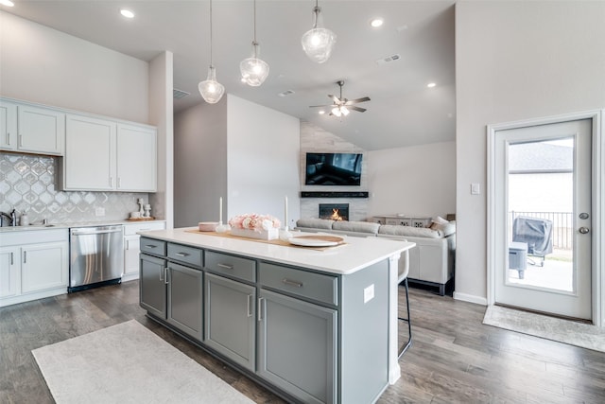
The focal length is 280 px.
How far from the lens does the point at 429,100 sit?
6051 millimetres

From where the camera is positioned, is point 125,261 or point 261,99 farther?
point 261,99

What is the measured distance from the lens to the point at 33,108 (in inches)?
137

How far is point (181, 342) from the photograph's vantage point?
239cm

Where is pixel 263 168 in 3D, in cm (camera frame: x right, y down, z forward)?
(-100, -84, 699)

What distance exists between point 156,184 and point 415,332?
4356 millimetres

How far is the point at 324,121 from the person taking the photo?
7805 millimetres

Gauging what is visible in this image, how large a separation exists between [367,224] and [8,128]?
474 centimetres

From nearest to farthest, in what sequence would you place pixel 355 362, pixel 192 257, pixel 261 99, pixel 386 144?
pixel 355 362 < pixel 192 257 < pixel 261 99 < pixel 386 144

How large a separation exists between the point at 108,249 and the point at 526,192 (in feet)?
17.7

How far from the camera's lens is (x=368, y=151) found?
8562mm

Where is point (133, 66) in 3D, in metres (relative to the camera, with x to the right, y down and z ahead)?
(-2.85, -2.29, 4.65)

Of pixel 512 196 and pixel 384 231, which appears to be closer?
pixel 512 196

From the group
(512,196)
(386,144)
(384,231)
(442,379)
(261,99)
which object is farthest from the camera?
(386,144)

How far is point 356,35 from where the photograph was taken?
3951mm

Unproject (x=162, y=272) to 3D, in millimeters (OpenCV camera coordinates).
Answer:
(-1304, 650, 2557)

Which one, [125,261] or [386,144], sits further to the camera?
[386,144]

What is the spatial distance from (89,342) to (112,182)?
8.50 feet

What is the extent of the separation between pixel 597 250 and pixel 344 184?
592cm

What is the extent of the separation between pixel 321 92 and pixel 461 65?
3.15m

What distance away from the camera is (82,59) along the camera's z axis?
4.14 m

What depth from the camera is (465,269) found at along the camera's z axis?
338cm

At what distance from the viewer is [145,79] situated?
188 inches
